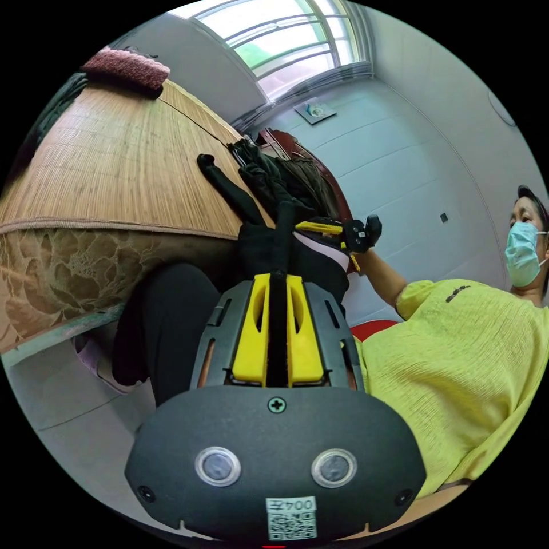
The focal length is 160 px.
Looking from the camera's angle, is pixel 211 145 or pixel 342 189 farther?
pixel 342 189

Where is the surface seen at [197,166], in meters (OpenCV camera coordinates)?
(-0.239, -0.344, 0.384)

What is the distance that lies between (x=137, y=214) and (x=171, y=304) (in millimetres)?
149

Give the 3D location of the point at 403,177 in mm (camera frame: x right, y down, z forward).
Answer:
(1521, -1223, 1324)

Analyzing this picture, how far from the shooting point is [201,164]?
39.2 cm

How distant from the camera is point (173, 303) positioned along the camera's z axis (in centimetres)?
20.0

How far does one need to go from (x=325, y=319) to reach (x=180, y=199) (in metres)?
0.350

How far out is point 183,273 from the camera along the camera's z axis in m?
0.242

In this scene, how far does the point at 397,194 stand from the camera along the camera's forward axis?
4.668 feet

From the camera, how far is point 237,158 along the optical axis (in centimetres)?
80.1

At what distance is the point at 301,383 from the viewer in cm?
6.1

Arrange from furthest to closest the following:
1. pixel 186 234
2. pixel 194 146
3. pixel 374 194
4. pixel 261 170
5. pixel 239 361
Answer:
1. pixel 374 194
2. pixel 261 170
3. pixel 194 146
4. pixel 186 234
5. pixel 239 361

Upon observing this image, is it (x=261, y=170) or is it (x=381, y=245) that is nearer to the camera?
(x=261, y=170)

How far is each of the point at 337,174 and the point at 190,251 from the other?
2133 millimetres

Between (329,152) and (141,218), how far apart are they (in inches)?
92.75

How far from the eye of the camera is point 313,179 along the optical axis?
0.995 m

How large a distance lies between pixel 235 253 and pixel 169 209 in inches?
7.79

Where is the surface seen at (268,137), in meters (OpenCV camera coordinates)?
(-0.100, -1.952, 1.699)

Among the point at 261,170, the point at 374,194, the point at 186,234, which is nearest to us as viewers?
the point at 186,234

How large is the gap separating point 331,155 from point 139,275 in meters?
2.381

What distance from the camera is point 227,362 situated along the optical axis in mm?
64

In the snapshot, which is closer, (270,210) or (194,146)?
(194,146)

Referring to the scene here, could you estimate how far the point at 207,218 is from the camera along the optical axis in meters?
0.331
